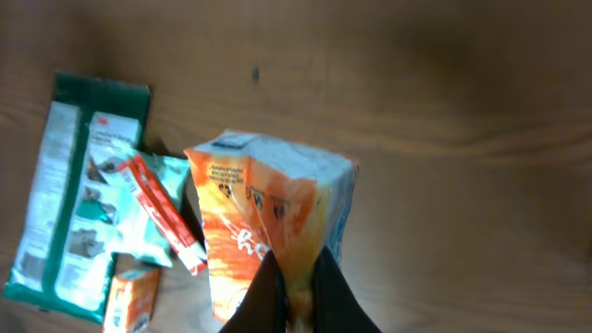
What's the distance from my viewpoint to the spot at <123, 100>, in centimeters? 37.4
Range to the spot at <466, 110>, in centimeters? 32.7
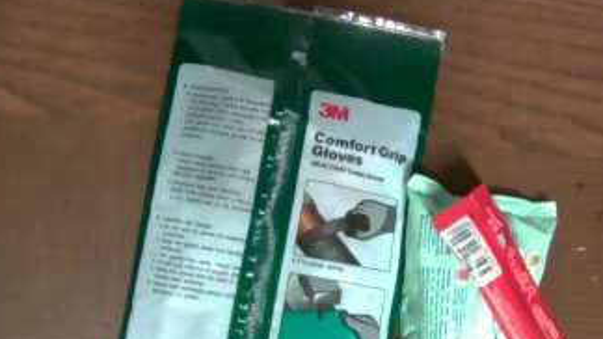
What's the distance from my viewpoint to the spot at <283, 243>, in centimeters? 30.0
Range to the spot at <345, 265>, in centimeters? 30.2
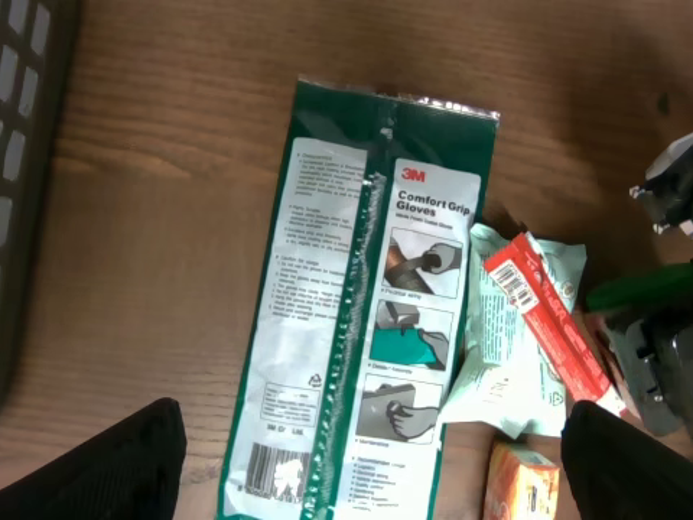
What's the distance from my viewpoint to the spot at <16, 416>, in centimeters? 29.9
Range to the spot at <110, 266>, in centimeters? 30.9
